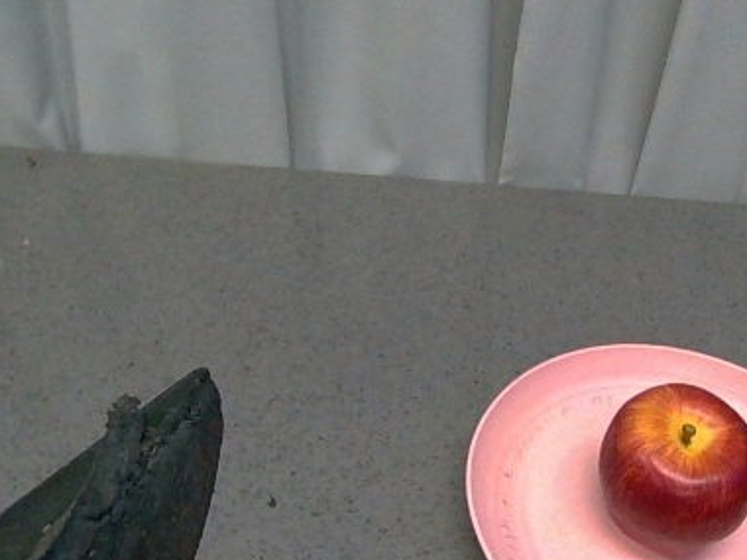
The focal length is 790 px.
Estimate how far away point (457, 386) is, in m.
0.514
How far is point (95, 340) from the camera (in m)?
0.535
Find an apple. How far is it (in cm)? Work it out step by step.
Position in the image: (681, 464)
Edge pixels: (641, 544), (715, 396)
Size in the image = sqrt((715 - 641)**2 + (544 - 396)**2) = 165 px
True size ~ 8.3 cm
Depth = focal length * true size / size in the image = 790 * 8.3 / 165 = 39.7 cm
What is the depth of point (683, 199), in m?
0.745
